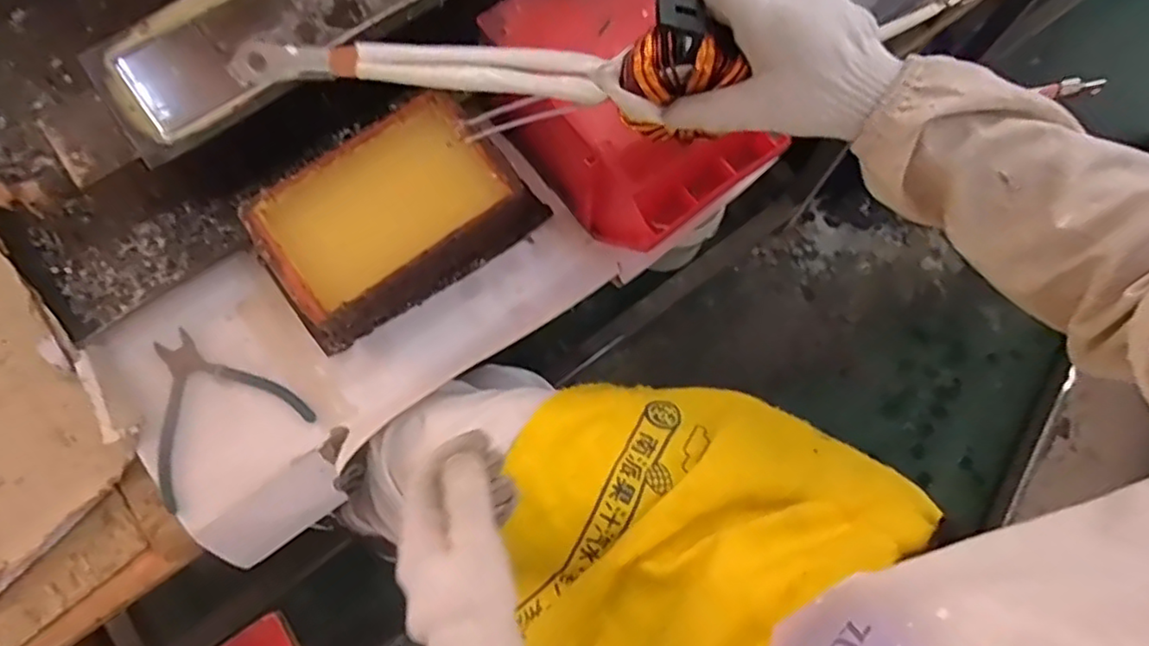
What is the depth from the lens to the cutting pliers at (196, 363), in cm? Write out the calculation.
Edges: (163, 504), (311, 408)
Real span parallel to the image plane ≈ 14.9 cm
Span in the image = √((311 − 163)² + (504 − 408)²) = 176 px
Focal length ≈ 640 px
Distance from the camera = focal length × real span / span in the image = 640 × 14.9 / 176 = 54.2 cm
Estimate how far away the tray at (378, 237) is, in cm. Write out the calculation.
Edges: (280, 289), (500, 151)
Real span parallel to the image plane ≈ 22.5 cm
Span in the image = √((500 − 280)² + (289 − 151)²) = 260 px
Distance from the camera = focal length × real span / span in the image = 640 × 22.5 / 260 = 55.4 cm
